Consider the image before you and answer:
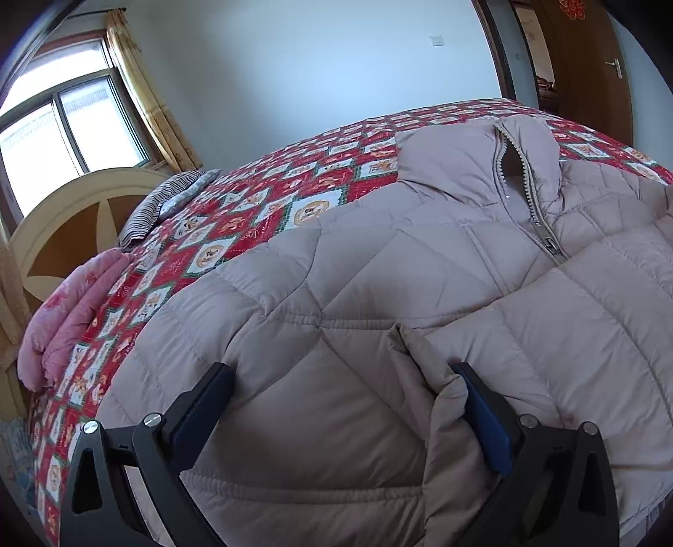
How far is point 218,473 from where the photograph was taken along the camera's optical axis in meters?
0.08

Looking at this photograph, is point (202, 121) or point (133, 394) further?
point (202, 121)

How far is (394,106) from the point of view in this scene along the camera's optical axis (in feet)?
5.16

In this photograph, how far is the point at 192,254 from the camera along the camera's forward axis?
1.337 ft

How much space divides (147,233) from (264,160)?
0.60 meters

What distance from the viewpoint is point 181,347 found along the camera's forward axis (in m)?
0.13

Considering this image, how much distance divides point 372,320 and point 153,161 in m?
2.02

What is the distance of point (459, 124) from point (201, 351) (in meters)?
0.27

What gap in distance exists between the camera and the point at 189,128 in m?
1.59

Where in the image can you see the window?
[67, 131]

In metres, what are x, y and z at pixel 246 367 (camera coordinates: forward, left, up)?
(0.108, 0.042, -0.035)

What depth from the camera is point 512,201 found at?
167mm

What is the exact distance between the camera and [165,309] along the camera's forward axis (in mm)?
169

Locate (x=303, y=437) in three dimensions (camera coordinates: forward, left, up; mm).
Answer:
(86, 13, -56)

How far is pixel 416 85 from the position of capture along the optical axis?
1.43 metres

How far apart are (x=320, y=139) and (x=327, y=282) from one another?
37.06 inches

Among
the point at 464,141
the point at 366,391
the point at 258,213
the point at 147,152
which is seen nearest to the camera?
the point at 366,391

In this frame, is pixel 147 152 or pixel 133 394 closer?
pixel 133 394

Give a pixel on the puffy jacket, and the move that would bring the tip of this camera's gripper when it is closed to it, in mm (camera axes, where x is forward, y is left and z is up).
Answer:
(379,303), offset (4, -21, 28)
